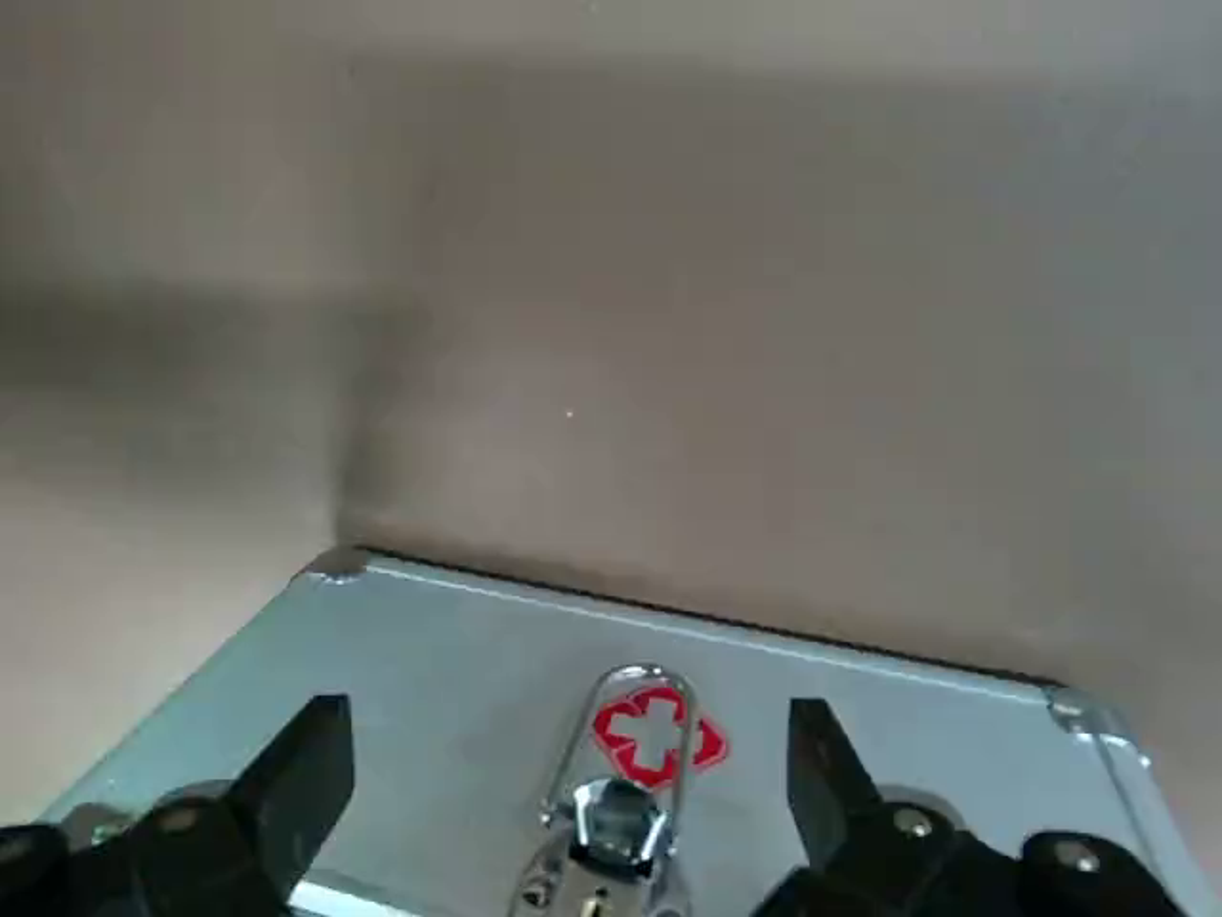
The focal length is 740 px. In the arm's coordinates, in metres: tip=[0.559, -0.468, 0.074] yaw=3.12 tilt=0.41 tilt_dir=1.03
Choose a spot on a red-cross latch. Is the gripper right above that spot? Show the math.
Red-cross latch: pixel (646, 734)
Where the gripper would land: (645, 522)
Error right in the image ≈ 0.012 m
Error up in the image ≈ -0.026 m
Image right, in the arm's axes = (cos(yaw), sin(yaw)) = (cos(3.12), sin(3.12)) = (-1.000, 0.022)
Image up, in the arm's axes = (-sin(yaw), cos(yaw)) = (-0.022, -1.000)
Move = error right · image right + error up · image up = 0.012 · (-1.000, 0.022) + (-0.026) · (-0.022, -1.000) = (-0.011, 0.026) m
Goal = tip + move = (0.559, -0.468) + (-0.011, 0.026) = (0.548, -0.442) m
Length of the move = √((-0.011)² + 0.026²) = 0.028 m
Lined up (within 0.02 m)? 0.028 ≥ 0.02, so no
